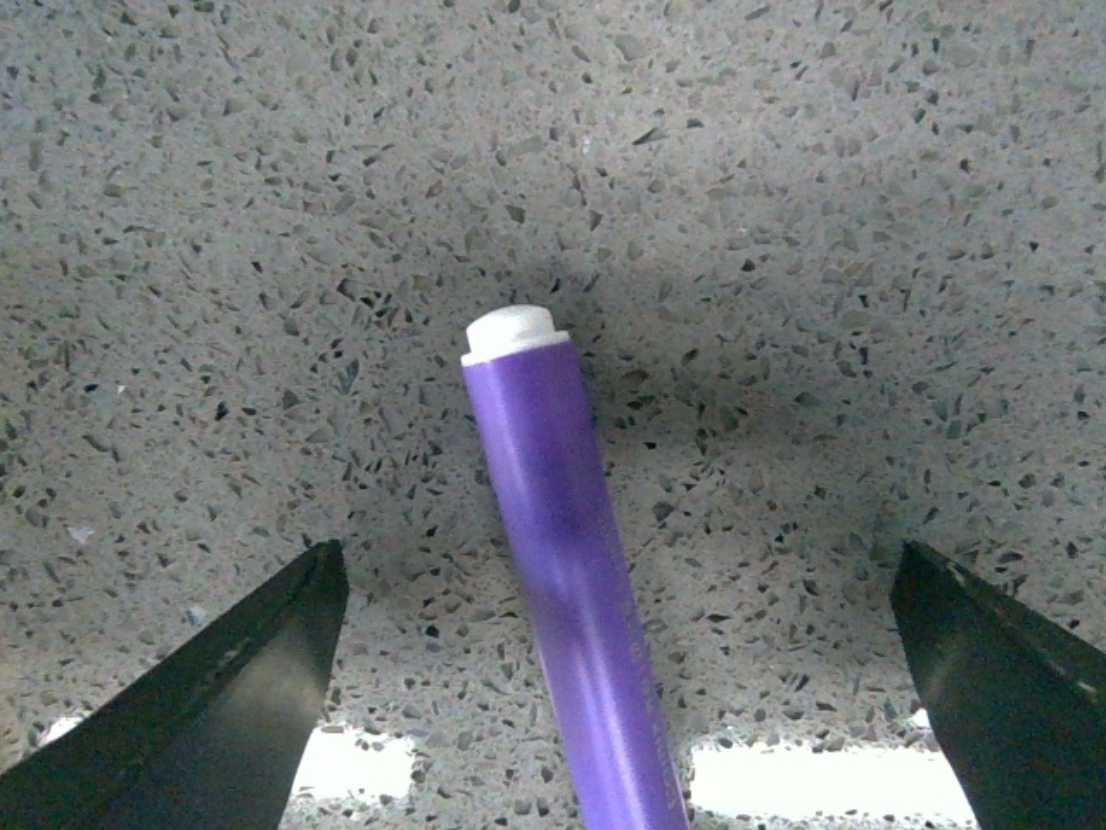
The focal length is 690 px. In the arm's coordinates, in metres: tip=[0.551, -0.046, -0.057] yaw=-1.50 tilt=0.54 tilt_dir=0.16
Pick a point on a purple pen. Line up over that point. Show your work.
Purple pen: pixel (524, 379)
Where the gripper would land: (613, 570)
Gap right in the picture ≈ -0.012 m
Gap up in the picture ≈ 0.027 m
Picture right, in the arm's axes = (cos(yaw), sin(yaw)) = (cos(-1.50), sin(-1.50)) = (0.071, -0.997)
Picture up, in the arm's axes = (-sin(yaw), cos(yaw)) = (0.997, 0.071)
Move = gap right × picture right + gap up × picture up = -0.012 × (0.071, -0.997) + 0.027 × (0.997, 0.071) = (0.026, 0.014) m
Goal = tip + move = (0.551, -0.046) + (0.026, 0.014) = (0.577, -0.032) m
Distance to move = √(0.026² + 0.014²) = 0.030 m
Lined up already (within 0.02 m)? 0.030 ≥ 0.02, so no
